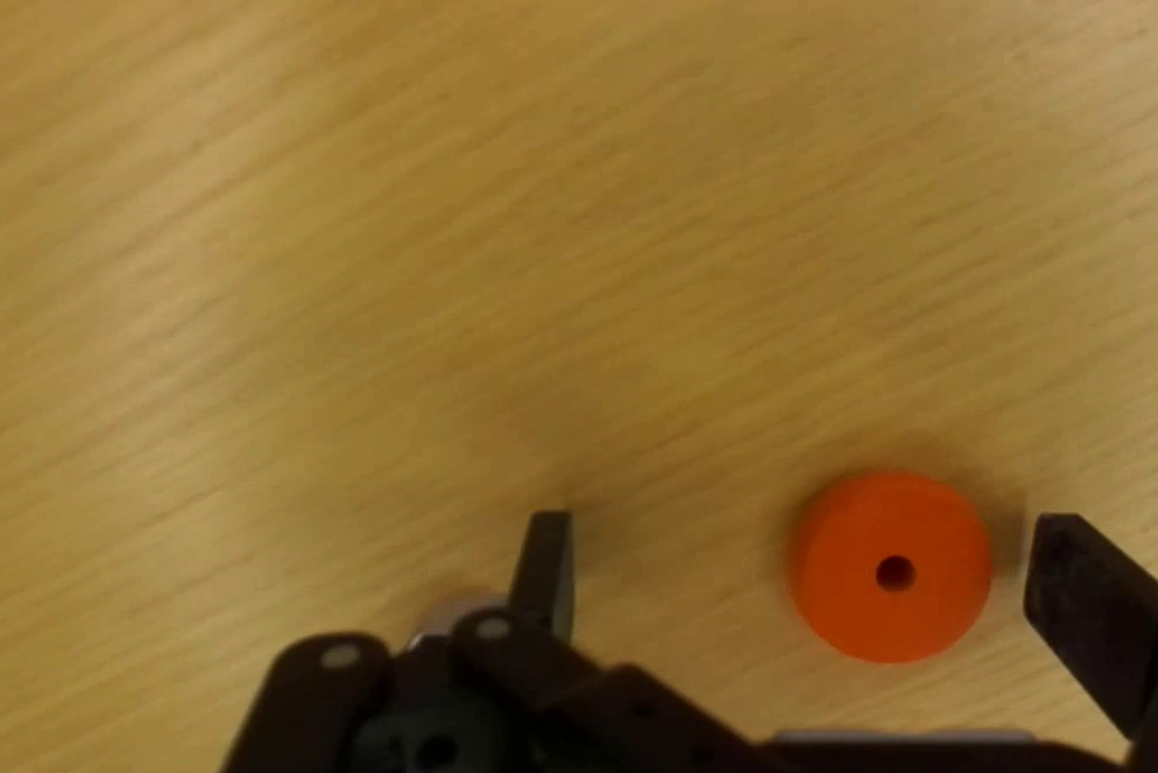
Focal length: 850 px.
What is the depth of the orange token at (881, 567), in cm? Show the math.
Actual span ≈ 3.6 cm
Opposite edges: (791, 567), (991, 567)
Span in the image = 991 − 791 = 200 px
Distance from the camera = focal length × actual span ÷ span in the image = 850 × 3.6 ÷ 200 = 15.3 cm
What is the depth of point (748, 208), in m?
0.149
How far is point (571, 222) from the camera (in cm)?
14.9
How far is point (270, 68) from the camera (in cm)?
14.3
